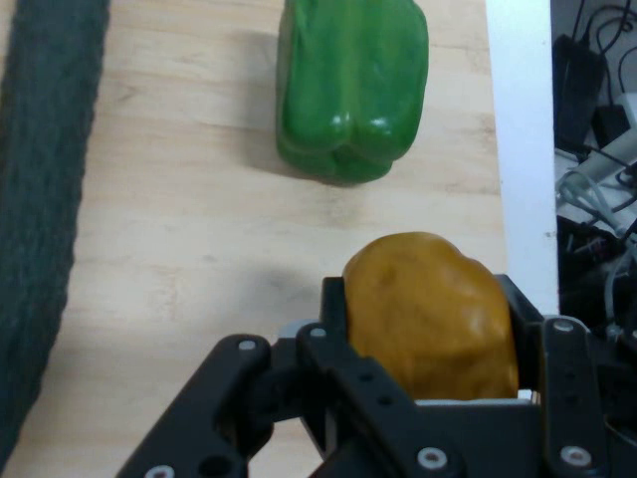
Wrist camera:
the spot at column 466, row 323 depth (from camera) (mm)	155
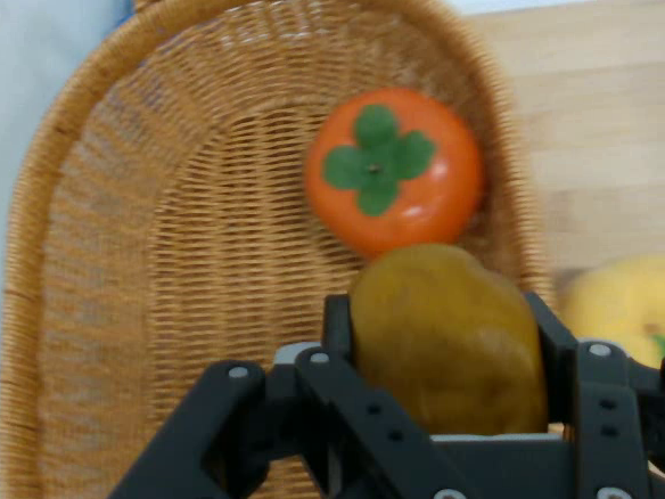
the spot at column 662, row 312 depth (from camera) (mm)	287
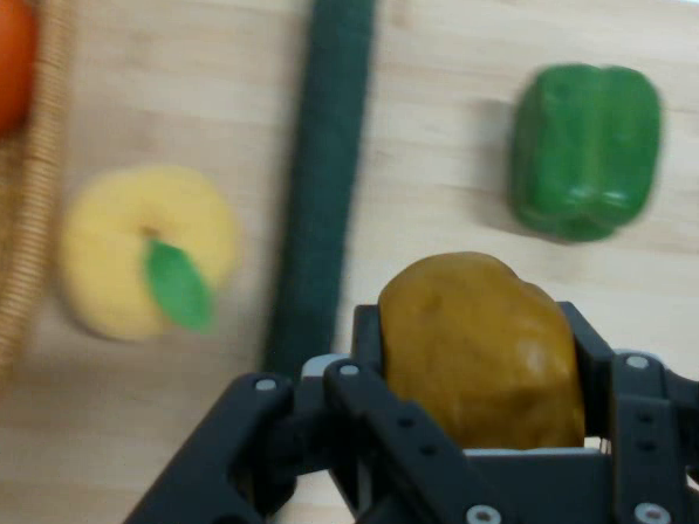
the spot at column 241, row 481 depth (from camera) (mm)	120
